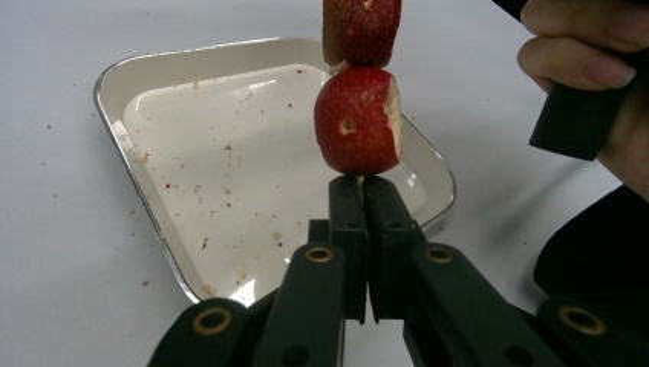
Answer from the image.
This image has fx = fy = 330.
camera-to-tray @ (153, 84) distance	18.0 centimeters
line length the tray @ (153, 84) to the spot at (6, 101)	6.4 centimeters
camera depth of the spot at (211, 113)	18.4 centimeters
